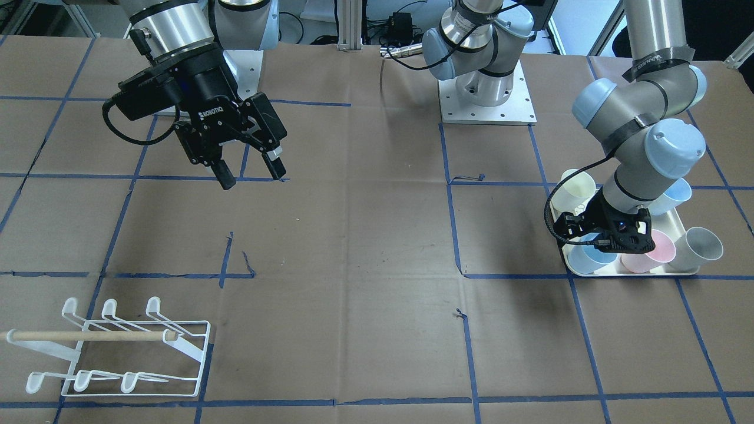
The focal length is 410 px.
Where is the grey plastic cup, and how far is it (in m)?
(698, 247), 0.879 m
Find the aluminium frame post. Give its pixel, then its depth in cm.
(349, 12), 109.0 cm
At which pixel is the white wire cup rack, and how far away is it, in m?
(146, 368), 0.744 m
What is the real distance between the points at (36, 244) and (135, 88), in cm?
67.8
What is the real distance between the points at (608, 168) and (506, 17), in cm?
44.9
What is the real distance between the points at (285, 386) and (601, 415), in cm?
57.5
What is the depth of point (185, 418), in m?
0.71
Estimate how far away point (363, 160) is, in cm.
100.2
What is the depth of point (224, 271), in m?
0.85
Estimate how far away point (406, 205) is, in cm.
94.6
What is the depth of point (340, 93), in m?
1.10
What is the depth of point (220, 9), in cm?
90.6
